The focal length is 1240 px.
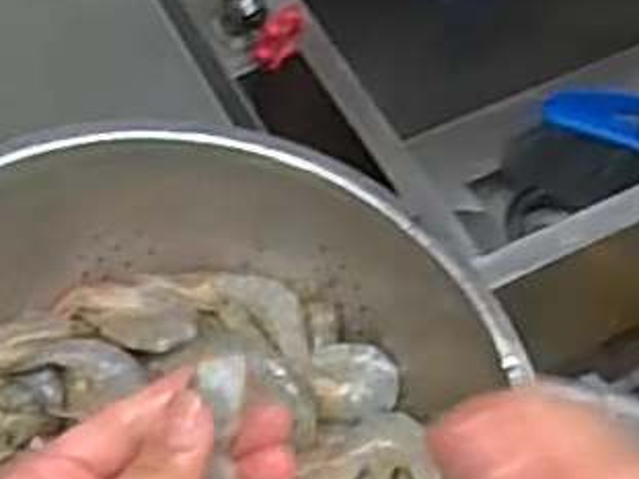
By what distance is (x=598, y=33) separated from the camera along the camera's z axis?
3.903 feet

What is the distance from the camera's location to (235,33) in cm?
97.7

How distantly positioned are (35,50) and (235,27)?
21.2cm

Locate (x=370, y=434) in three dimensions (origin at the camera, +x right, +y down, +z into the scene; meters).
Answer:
(0.025, 0.094, 0.597)

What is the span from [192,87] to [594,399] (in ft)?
1.641

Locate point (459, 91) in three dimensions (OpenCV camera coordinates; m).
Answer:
(0.133, -0.141, 1.180)

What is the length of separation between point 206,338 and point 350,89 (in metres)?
0.404

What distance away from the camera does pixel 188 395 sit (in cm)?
40.7

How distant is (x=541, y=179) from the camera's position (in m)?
1.353

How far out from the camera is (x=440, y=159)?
135.3 centimetres

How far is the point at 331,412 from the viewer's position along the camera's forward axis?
1.974 feet

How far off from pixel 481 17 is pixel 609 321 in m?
0.385

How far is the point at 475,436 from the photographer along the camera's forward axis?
41.1 cm

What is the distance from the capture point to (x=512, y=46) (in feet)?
3.836

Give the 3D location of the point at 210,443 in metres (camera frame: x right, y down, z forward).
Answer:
(-0.036, 0.066, 0.403)

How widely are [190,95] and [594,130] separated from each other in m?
0.644

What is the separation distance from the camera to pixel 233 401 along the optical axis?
408mm
